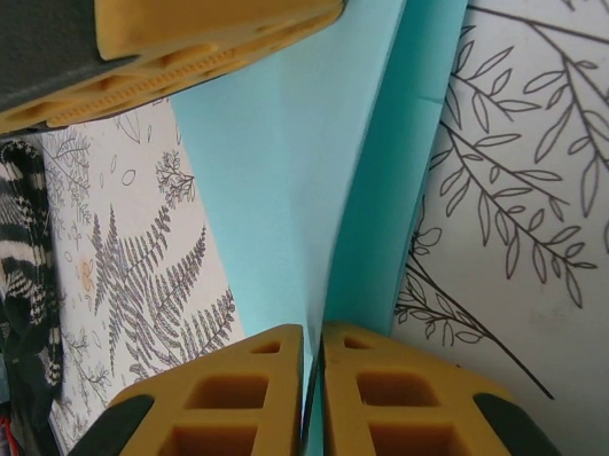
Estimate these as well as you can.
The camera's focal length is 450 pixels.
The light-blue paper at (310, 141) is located 4.2 cm from the end effector's fingertips.
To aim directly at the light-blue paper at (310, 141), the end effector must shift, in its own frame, up.
